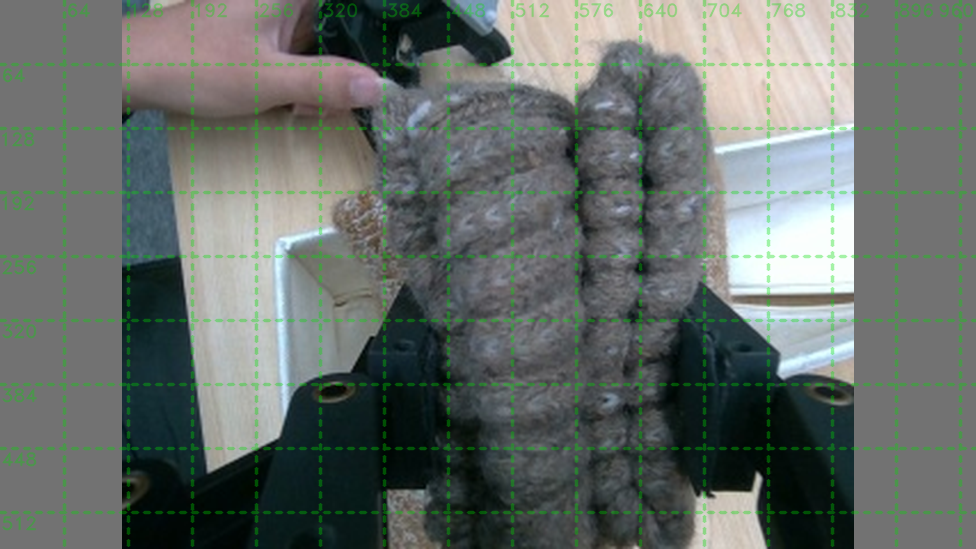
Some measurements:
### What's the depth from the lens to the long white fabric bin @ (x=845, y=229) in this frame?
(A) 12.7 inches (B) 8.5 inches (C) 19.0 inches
A

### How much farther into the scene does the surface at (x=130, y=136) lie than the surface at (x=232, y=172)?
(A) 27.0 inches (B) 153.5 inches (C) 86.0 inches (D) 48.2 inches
A

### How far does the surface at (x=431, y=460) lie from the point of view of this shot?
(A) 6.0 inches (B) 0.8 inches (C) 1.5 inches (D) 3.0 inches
D

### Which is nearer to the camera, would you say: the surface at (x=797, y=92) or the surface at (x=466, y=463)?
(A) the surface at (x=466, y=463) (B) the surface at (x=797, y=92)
A

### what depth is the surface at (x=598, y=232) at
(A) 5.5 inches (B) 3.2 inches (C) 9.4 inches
B

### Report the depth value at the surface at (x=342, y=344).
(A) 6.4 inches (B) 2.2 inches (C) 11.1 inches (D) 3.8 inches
C

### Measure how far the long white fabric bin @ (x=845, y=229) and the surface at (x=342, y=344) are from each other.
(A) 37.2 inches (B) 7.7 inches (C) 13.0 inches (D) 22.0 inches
C

